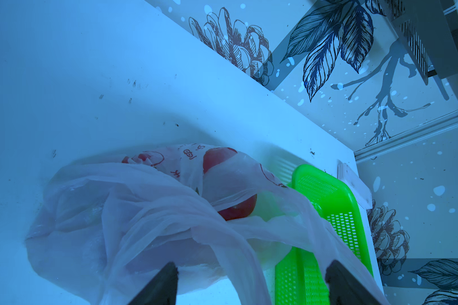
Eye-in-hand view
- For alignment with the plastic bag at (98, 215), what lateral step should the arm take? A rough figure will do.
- left by 7 inches
